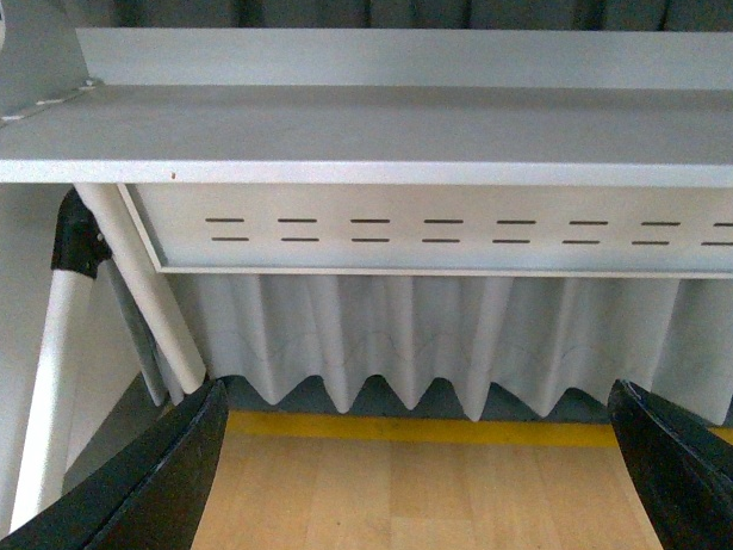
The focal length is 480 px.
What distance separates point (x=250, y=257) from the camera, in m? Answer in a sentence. Point (x=250, y=257) sits about 0.611 m away.
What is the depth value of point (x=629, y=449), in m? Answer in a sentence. Its depth is about 0.090 m.
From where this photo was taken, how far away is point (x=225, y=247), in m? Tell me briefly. Around 0.601 m.
